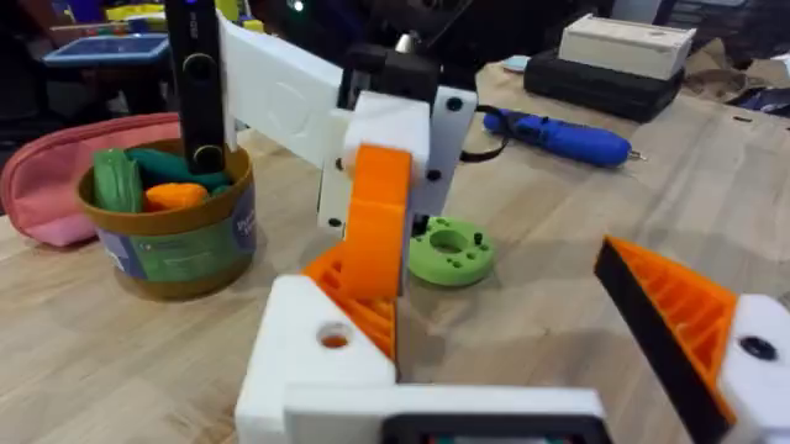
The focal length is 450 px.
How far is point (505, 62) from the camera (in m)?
0.969
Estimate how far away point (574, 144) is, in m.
0.604
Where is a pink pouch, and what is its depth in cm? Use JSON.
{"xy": [45, 168], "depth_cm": 43.8}
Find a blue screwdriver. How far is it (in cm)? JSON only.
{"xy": [590, 146], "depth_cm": 59.2}
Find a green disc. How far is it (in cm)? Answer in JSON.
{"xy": [451, 253], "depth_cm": 45.2}
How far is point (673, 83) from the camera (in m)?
0.758
